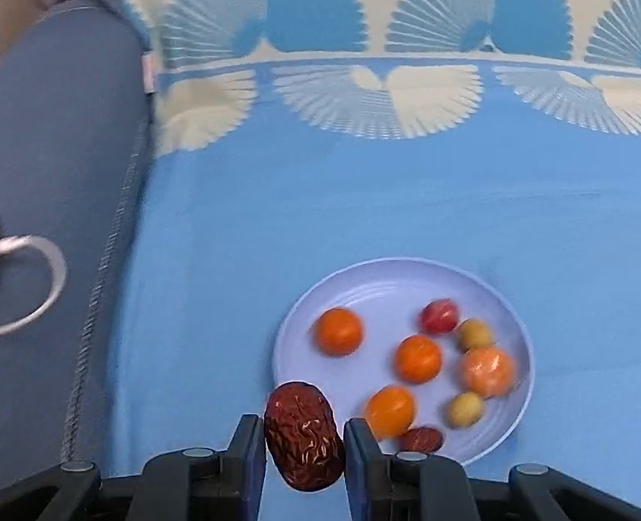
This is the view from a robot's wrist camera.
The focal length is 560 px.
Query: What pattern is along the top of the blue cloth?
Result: It has a row of fan-like shapes in cream and blue.
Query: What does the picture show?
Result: A black gripper is by a wrinkled dark red date, near a pale plate of small fruits on a blue cloth.
Query: Compute the depth of the large wrinkled red date at (302, 444) in camera coordinates. A rough figure will do.
Result: Depth: 137 mm.
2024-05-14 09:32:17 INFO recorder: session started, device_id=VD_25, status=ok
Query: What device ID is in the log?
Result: The device ID is VD_25.
